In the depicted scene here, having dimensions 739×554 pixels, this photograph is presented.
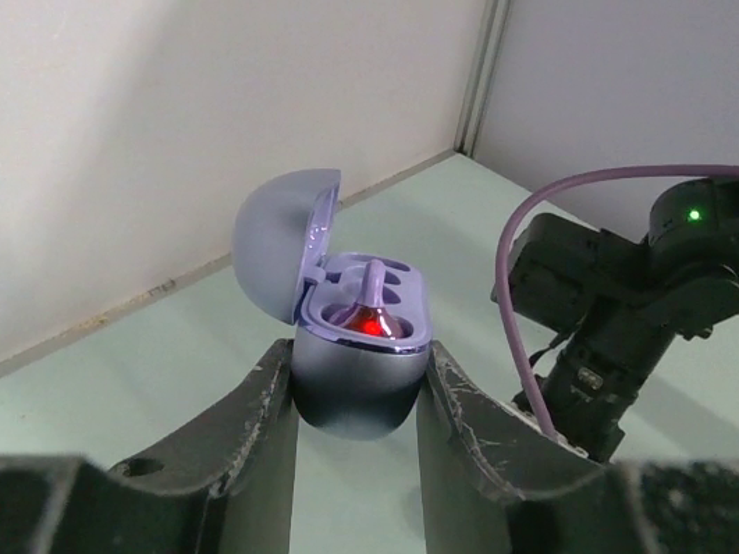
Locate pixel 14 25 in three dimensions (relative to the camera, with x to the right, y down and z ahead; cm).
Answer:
(-26.4, -18.7, 44.2)

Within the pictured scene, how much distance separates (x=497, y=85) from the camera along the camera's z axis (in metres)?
0.93

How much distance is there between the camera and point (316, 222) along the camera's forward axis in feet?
0.39

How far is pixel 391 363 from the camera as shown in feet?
0.37

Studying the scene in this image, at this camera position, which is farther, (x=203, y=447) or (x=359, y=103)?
(x=359, y=103)

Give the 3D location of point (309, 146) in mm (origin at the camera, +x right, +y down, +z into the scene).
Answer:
(-74, -162, 747)

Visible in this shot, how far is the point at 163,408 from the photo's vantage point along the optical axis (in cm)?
55.9

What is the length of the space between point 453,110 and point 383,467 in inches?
36.33

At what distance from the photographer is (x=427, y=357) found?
0.12 m

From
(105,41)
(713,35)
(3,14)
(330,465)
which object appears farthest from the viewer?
(713,35)

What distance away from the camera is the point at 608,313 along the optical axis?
1.269ft

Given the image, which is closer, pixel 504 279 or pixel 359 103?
pixel 504 279

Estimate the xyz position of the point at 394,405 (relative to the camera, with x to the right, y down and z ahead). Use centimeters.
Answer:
(0.4, 2.2, 10.0)

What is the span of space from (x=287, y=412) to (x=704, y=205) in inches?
12.53

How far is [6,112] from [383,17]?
434 mm

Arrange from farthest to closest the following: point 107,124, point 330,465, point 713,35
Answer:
point 713,35 → point 107,124 → point 330,465

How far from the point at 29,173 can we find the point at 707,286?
518mm

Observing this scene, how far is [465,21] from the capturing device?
843 millimetres

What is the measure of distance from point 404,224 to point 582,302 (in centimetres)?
44.9

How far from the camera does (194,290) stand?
2.227 feet

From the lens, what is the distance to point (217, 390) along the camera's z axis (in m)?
0.58

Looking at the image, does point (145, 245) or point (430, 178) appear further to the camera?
point (430, 178)

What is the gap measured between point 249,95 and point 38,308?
303 mm
